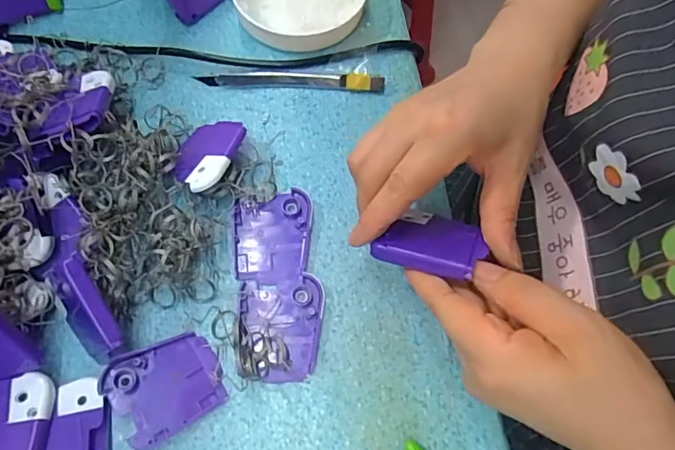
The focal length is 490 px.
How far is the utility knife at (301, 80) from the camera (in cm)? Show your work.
Edge pixels: (196, 79), (384, 82)
Real size parallel to the image plane ≈ 14.4 cm
Apparent size = √((384 − 196)² + (82 − 79)²) = 188 px
Distance = focal length × real size ÷ apparent size = 490 × 14.4 ÷ 188 = 37.5 cm
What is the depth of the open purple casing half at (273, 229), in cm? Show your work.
Edge pixels: (277, 194), (277, 280)
Real size parallel to the image plane ≈ 5.7 cm
Apparent size = 280 − 194 = 86 px
Distance = focal length × real size ÷ apparent size = 490 × 5.7 ÷ 86 = 32.5 cm
